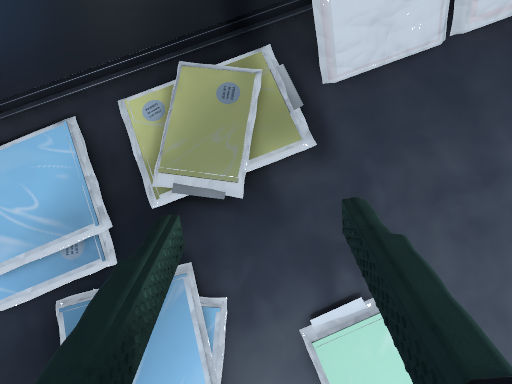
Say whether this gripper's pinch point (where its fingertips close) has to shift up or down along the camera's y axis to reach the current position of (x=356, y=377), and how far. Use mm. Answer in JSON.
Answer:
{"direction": "down", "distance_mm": 88}

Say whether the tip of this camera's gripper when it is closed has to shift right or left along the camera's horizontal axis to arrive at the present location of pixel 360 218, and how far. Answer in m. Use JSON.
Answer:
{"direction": "right", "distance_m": 0.038}

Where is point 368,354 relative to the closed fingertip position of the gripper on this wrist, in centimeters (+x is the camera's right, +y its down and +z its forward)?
(6.0, 7.6, 3.6)

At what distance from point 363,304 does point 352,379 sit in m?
0.04

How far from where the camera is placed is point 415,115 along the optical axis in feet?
0.81

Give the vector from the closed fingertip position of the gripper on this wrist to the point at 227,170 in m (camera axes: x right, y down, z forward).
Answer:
(-0.020, -0.028, 0.059)

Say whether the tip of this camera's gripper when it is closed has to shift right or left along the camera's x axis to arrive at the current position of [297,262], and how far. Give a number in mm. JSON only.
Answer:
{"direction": "right", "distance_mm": 23}

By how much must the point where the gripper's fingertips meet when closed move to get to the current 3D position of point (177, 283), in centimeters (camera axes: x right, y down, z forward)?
(-4.8, 3.9, 4.4)

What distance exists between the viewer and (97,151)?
0.25m

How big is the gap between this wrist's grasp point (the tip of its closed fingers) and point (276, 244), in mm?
65

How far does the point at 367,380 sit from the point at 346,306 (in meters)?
0.04

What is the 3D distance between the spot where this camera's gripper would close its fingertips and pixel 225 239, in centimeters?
7.0

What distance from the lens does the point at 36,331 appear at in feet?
0.73

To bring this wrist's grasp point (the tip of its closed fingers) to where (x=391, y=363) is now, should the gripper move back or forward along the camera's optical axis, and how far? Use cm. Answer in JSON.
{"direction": "forward", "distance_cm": 3.5}

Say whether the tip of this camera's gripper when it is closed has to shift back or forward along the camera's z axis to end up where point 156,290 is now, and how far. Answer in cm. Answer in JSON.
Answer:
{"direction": "back", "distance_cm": 4.3}

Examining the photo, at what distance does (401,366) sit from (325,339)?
4.3 cm

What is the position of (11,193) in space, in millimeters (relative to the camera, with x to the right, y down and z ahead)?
(-154, 1, 231)

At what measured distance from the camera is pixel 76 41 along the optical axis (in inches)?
9.15

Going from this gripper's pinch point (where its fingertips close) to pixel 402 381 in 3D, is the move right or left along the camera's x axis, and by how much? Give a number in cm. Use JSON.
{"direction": "right", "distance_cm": 7.7}

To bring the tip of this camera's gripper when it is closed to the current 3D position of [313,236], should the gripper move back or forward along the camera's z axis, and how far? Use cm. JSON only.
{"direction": "forward", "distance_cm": 6.2}
